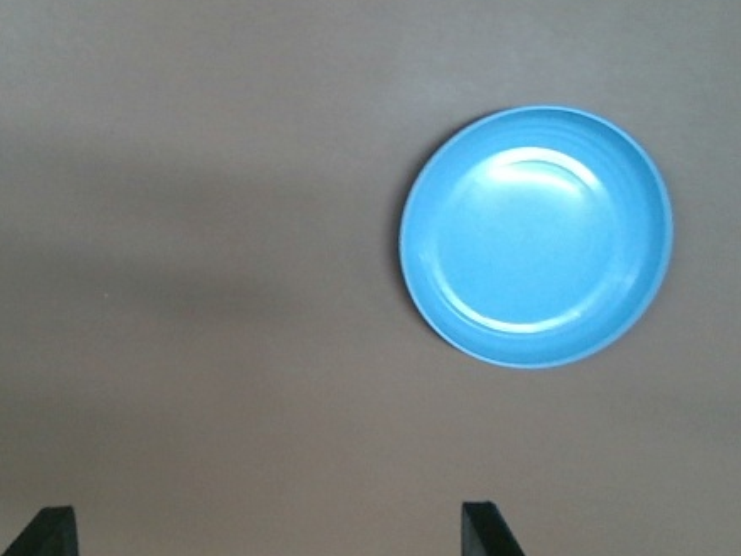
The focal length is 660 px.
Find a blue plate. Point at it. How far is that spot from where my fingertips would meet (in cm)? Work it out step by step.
Where the fingertips would meet: pixel (271, 512), depth ≈ 16.4 cm
Blue plate: pixel (537, 230), depth ≈ 49.8 cm
Ahead = object depth - fingertip depth = 49.8 - 16.4 = 33.4 cm
Right of the fingertips ≈ 18.1 cm
Down from the fingertips ≈ -9.3 cm
Straight-line distance = sqrt(ahead^2 + right^2 + down^2) = sqrt(33.4^2 + 18.1^2 + (-9.3)^2) = 39.1 cm
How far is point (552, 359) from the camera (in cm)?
50.1
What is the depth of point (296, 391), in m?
0.544
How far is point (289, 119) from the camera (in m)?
0.497
